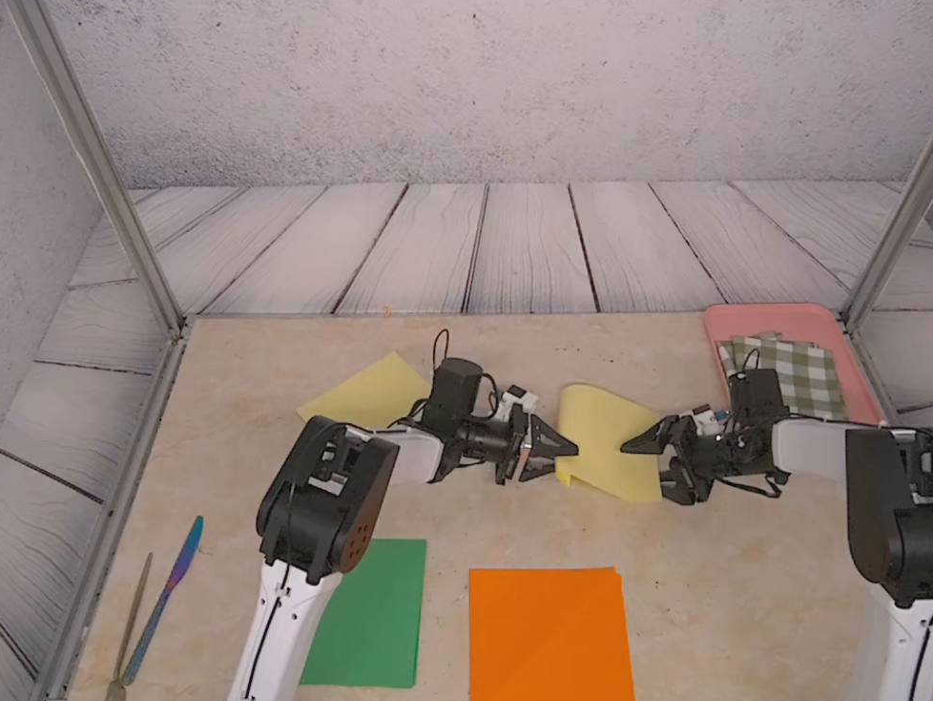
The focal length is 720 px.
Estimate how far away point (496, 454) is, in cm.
95.1
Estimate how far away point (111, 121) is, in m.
0.998
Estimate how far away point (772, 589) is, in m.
0.929
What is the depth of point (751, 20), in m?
0.903
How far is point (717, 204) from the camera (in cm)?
111.4
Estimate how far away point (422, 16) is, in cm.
90.3
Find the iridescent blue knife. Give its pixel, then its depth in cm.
(185, 560), 94.9 cm
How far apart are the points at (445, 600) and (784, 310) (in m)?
0.769
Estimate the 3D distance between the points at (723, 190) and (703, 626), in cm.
63.1
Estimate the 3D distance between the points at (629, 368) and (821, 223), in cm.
37.6
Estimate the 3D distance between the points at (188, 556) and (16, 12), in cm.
69.6
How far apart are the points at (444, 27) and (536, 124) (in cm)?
18.4
